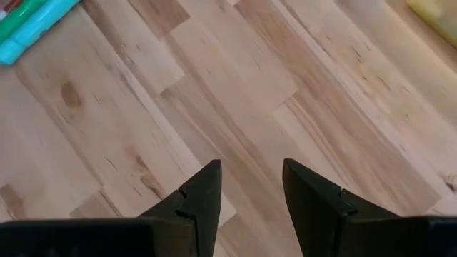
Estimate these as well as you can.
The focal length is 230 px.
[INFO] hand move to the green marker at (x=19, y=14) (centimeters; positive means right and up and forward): (-23, 8, 17)
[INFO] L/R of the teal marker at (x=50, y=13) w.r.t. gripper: left
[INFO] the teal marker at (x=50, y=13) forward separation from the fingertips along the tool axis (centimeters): 17
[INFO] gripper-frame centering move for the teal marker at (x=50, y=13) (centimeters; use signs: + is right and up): (-20, 8)
